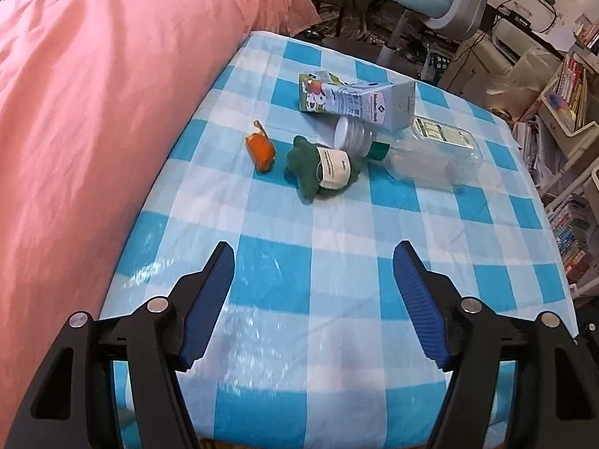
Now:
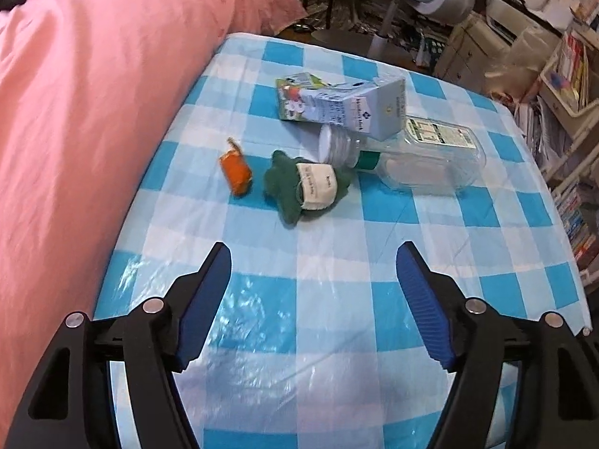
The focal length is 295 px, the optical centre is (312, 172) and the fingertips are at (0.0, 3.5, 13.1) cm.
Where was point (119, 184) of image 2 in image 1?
[152, 149]
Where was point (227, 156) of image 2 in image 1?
[252, 137]
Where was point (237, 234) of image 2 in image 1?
[259, 205]
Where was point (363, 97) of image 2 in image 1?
[380, 93]
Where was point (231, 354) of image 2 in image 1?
[249, 311]
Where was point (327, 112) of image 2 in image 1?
[346, 105]
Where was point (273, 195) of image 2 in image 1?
[294, 172]
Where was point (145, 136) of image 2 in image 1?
[179, 110]
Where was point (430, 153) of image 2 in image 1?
[432, 151]
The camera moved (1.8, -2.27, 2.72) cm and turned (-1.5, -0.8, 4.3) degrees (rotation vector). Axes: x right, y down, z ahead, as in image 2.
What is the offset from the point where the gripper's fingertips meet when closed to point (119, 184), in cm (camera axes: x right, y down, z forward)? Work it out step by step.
Same point in image 1: (152, 149)
Lens distortion: too large to triangulate
Depth by eye ≈ 19.0 cm
Right of the camera ≈ -14.7 cm
Down from the camera ≈ 0.9 cm
Offset = (right, down, depth) - fingertips = (-14.7, 0.9, 19.0) - (0.0, 3.5, 13.1) = (-14.7, -2.6, 5.9) cm
Between the fingers? no
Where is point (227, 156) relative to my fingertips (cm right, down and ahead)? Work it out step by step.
Same point in image 1: (252, 137)
Lens distortion: too large to triangulate
Depth by eye ≈ 23.5 cm
Right of the camera ≈ -7.0 cm
Down from the camera ≈ -1.3 cm
Offset = (right, down, depth) - fingertips = (-7.0, -1.3, 23.5) - (0.0, 3.5, 13.1) = (-7.0, -4.8, 10.4) cm
Between the fingers? no
